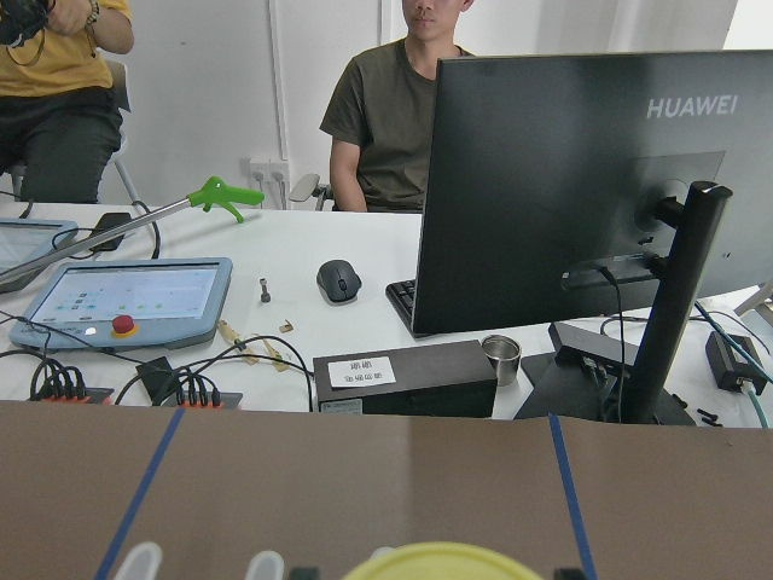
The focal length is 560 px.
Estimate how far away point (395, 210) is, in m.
1.522
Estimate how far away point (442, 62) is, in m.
0.478
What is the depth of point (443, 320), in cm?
65.9
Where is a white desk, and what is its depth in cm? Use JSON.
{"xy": [242, 255], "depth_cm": 106.8}
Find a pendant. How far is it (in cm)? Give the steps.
Location: (122, 297)
Edge pixels: (28, 307), (224, 302)
Size in pixels = √((224 - 28)² + (307 - 302)²) = 196 px
True size ≈ 30.0 cm
Depth = focal length × true size / size in pixels = 560 × 30.0 / 196 = 85.7 cm
